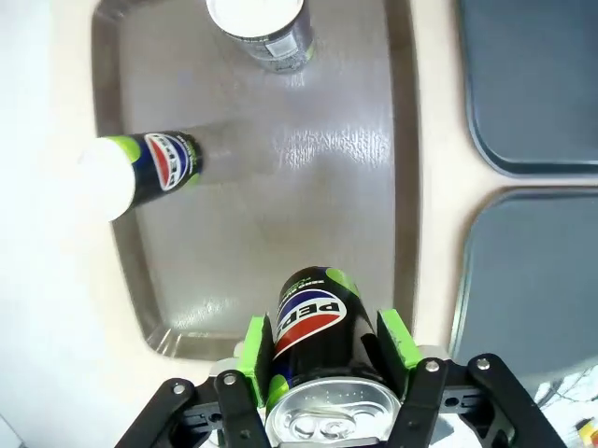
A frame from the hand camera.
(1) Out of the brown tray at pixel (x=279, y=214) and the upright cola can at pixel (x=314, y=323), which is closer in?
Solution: upright cola can
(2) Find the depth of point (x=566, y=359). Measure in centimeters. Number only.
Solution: 35.2
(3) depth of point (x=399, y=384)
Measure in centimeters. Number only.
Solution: 10.1
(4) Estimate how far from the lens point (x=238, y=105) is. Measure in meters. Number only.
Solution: 0.271
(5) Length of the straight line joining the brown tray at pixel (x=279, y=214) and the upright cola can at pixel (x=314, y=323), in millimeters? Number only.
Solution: 188
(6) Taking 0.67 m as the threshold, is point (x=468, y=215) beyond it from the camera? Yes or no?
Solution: No
